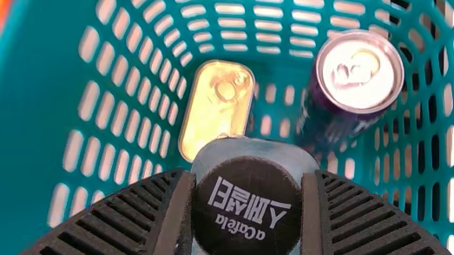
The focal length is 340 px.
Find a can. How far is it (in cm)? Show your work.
Pixel: (356, 80)
Opposite edges: (309, 81), (389, 107)
Apparent span = sqrt((389 - 309)^2 + (107 - 81)^2) = 84 px
True span ≈ 5.2 cm
Distance = focal length * true span / apparent span = 340 * 5.2 / 84 = 21.0 cm
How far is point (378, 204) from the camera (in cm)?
10.2
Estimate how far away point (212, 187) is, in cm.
11.3
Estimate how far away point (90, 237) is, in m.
0.084
